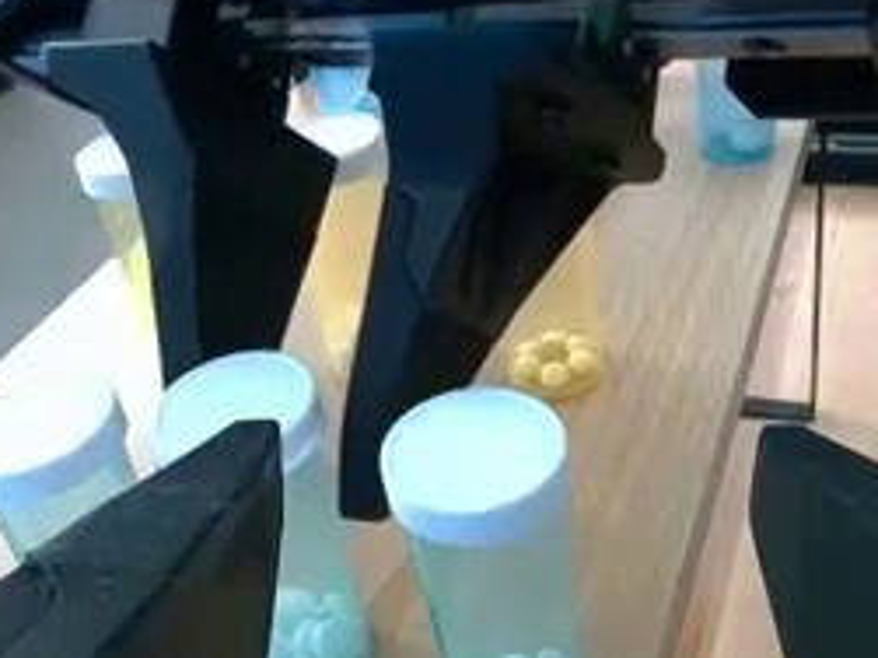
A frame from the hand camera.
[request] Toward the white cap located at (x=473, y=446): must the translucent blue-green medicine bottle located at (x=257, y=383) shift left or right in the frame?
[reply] right
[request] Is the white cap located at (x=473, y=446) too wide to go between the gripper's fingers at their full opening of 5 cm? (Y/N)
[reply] N.
